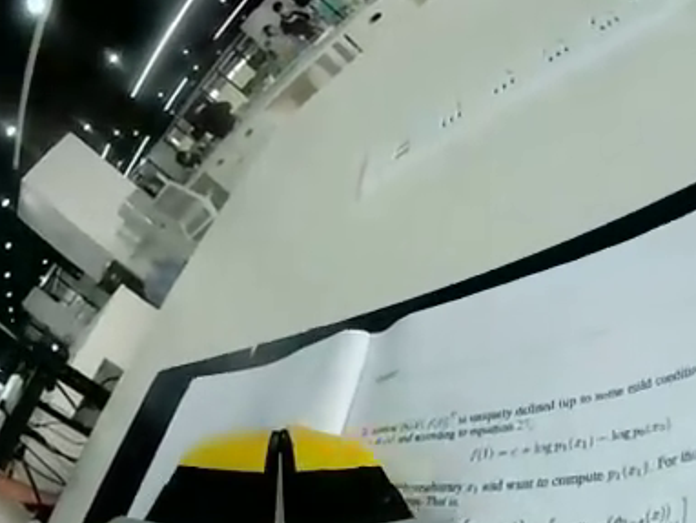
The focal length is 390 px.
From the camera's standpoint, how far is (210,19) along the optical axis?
414.3 centimetres

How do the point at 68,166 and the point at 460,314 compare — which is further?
the point at 68,166

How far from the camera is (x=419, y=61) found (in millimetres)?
394

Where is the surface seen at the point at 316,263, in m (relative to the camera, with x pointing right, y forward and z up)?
(-0.021, 0.255, -0.001)

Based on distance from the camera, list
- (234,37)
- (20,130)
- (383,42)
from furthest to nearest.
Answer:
(234,37)
(20,130)
(383,42)

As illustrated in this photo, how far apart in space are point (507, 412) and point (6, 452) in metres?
0.56

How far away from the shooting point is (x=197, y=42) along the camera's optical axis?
4205mm

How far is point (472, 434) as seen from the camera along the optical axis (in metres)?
0.09

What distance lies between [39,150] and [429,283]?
5073mm

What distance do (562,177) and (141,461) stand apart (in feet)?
1.07

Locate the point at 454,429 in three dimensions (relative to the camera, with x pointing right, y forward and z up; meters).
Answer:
(0.030, 0.095, -0.044)

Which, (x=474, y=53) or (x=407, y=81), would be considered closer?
(x=474, y=53)

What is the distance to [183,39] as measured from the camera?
4112 mm

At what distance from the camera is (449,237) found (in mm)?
170

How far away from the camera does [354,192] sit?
284mm

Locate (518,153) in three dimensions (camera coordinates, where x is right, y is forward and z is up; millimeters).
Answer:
(84, 168, 50)

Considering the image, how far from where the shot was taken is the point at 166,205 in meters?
3.08

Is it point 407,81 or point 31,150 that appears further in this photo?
point 31,150

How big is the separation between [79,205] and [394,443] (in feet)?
15.04

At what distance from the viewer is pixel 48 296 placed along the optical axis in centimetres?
380.3

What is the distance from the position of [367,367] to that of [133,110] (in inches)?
210.59

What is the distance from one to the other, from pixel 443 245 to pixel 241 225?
39.0 centimetres

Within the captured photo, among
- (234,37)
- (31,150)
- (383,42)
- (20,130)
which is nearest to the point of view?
(383,42)
